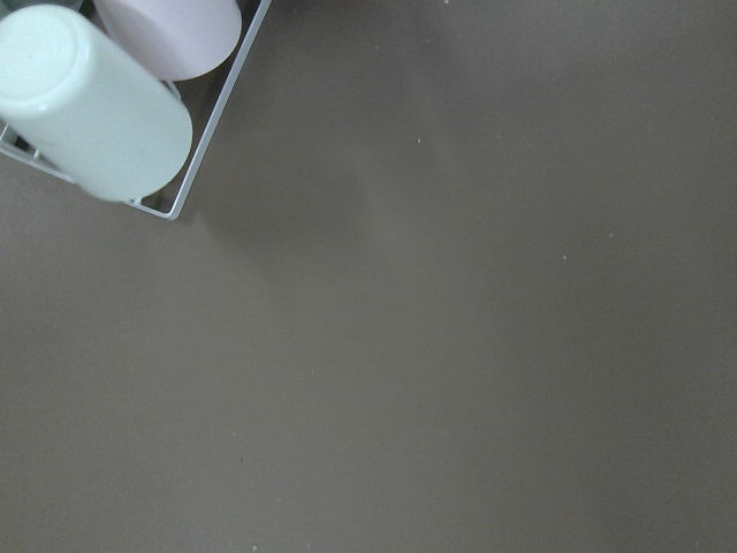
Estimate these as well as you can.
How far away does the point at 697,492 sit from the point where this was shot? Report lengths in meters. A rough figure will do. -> 0.39 m
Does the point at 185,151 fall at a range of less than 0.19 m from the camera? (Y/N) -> N
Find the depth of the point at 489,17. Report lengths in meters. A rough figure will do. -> 0.40 m
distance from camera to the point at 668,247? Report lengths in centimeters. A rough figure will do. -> 40 cm
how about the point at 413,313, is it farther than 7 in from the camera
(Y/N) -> Y
